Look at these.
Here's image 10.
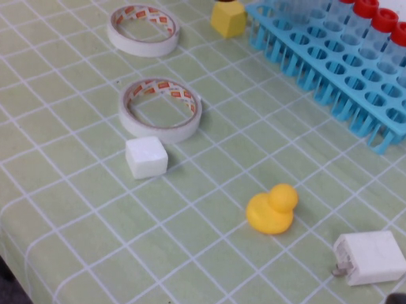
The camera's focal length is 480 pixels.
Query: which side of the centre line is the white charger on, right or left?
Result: Right.
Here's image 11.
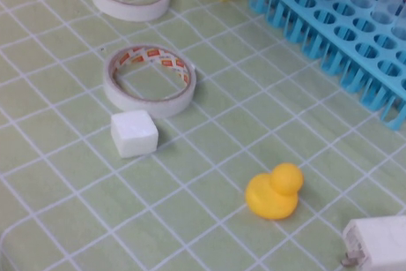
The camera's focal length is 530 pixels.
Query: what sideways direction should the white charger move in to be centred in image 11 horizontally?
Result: Left.
